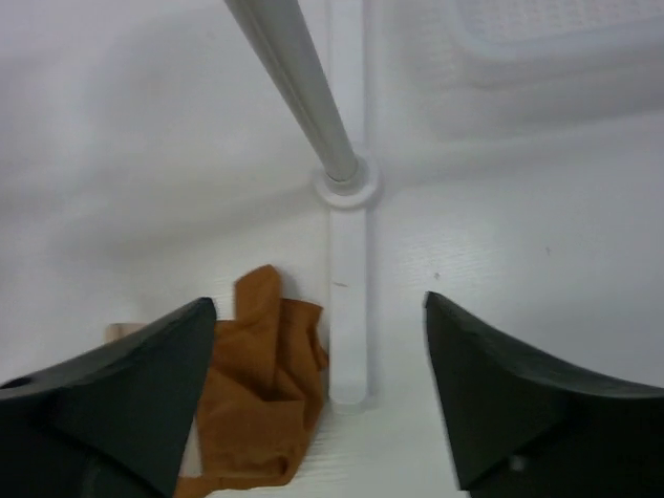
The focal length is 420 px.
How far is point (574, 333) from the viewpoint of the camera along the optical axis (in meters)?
0.33

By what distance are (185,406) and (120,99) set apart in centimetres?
40.3

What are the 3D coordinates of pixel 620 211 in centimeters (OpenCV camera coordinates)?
(23.7, -3.1, 33.6)

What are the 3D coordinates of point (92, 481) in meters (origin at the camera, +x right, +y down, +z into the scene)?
(-0.043, 0.042, 0.074)

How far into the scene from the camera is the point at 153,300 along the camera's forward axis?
37.8 centimetres

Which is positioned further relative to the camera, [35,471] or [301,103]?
[301,103]

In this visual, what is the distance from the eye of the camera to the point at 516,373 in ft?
0.26

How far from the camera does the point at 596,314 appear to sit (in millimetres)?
325

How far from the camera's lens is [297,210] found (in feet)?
1.23

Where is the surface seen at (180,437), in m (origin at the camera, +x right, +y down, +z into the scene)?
(-0.042, 0.052, 0.114)

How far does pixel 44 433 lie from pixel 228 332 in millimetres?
289

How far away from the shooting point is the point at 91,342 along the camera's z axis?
37.9cm

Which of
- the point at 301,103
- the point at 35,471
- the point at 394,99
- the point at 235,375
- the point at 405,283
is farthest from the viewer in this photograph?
the point at 394,99

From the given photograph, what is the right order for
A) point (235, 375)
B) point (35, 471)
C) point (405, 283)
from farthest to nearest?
point (405, 283)
point (235, 375)
point (35, 471)

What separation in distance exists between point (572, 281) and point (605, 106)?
6.14 inches

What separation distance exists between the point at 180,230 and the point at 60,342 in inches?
6.08

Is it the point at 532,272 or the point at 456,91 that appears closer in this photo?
the point at 532,272

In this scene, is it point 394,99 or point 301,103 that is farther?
point 394,99

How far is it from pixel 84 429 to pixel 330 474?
0.999ft

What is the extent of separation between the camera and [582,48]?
0.28 meters

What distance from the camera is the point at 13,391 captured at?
70 millimetres

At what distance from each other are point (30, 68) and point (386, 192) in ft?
1.33

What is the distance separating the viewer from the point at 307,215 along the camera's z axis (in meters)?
0.37
